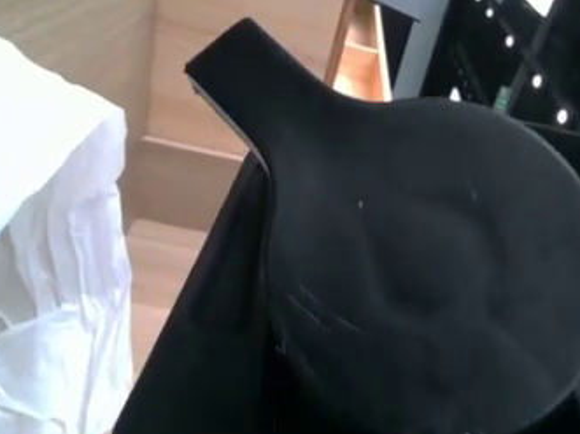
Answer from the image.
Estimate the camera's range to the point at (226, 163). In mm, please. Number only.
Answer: 847
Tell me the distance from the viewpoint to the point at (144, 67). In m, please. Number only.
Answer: 0.773
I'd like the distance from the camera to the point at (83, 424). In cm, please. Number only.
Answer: 47.1
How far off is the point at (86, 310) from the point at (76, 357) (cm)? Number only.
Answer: 4.2
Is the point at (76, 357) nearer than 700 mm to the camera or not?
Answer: yes
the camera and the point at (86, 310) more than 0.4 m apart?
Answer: yes
